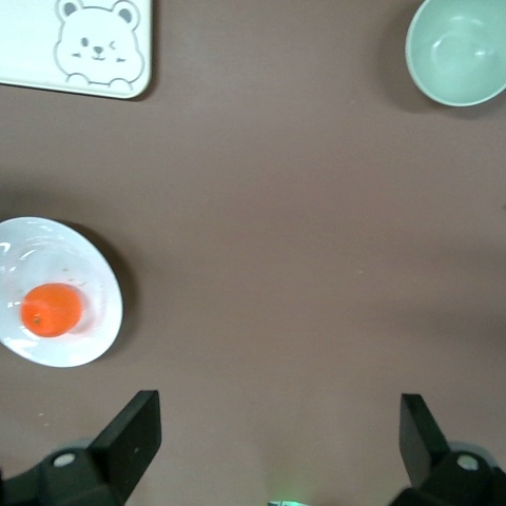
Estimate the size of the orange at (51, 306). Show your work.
Physical size ≈ 7.2 cm
Endpoints: (51, 284), (51, 336)
Size in pixels = 336 − 284 = 52 px
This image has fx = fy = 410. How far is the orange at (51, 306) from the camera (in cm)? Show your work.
Depth = focal length × physical size ÷ size in pixels = 410 × 7.2 ÷ 52 = 56.8 cm
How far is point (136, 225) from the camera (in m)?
0.558
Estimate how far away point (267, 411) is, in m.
0.616
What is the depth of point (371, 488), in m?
0.635
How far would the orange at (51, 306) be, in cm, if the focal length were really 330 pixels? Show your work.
Depth = focal length × physical size ÷ size in pixels = 330 × 7.2 ÷ 52 = 45.7 cm
